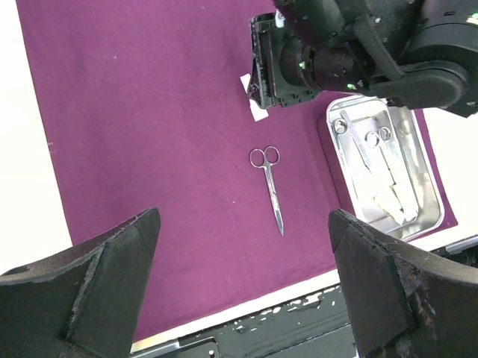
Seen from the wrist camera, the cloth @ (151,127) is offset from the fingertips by 13 cm left.
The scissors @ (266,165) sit 31 cm from the gripper's fingertips.
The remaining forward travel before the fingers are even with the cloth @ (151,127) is 24 cm.
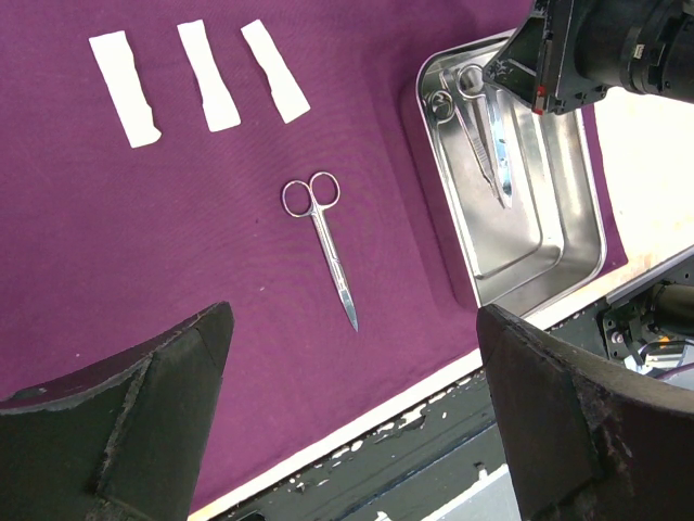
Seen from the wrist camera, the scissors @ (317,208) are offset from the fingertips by 3 cm left.
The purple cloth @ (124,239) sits 22 cm from the gripper's fingertips.
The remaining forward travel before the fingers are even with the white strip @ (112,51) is 20 cm.
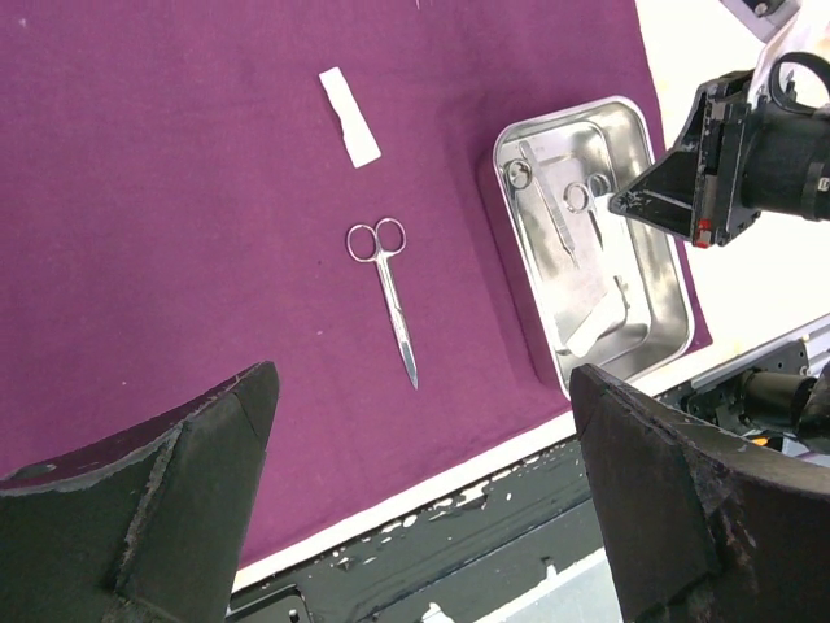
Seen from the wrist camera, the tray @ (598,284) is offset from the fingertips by 16 cm right.
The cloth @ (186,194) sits 28 cm from the gripper's fingertips.
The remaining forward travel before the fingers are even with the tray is 25 cm.
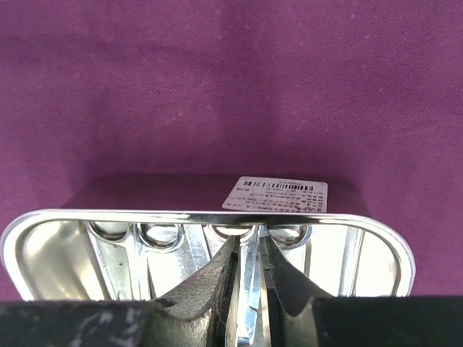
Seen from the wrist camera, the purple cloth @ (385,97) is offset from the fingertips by 6 cm right.
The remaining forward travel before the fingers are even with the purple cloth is 3 cm.
